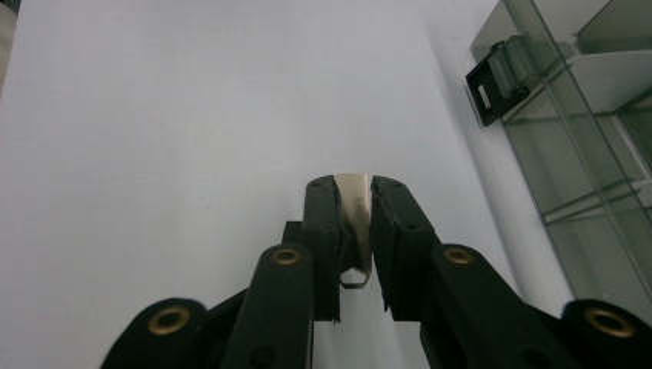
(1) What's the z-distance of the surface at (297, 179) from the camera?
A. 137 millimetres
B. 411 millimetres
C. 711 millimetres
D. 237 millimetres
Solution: A
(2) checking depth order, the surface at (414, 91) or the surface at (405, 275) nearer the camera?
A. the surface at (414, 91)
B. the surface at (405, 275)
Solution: B
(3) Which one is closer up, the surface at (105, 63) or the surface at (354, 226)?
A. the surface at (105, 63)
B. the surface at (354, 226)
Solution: B
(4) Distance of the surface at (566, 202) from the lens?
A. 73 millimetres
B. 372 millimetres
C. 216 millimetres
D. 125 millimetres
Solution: D
